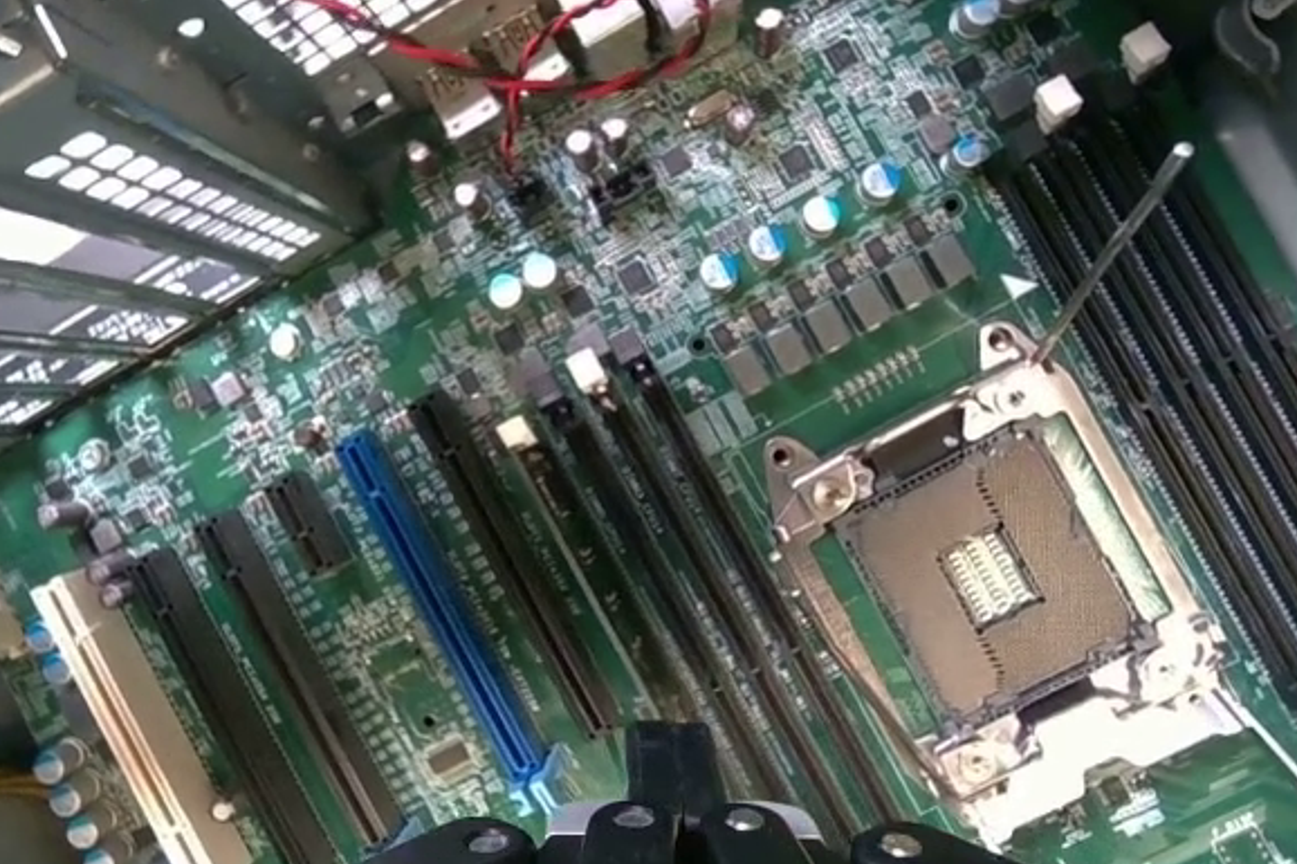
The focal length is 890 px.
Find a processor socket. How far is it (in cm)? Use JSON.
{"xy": [995, 584], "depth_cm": 20.5}
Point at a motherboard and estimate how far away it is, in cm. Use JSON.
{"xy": [620, 270], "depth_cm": 21.2}
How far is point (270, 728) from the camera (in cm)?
22.2
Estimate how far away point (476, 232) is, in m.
0.215
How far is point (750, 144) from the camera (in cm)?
20.9
